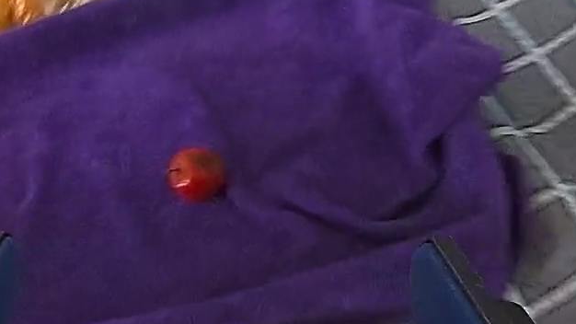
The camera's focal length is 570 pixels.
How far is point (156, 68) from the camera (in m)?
0.32
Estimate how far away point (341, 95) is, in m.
0.27
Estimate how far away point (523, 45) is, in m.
0.27
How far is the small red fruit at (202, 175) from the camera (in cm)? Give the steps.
Actual span ≈ 2.6 cm
Endpoints: (167, 175), (224, 175)
Span in the image = 224 − 167 = 57 px
Distance from the camera = focal length × actual span ÷ span in the image = 570 × 2.6 ÷ 57 = 26.0 cm
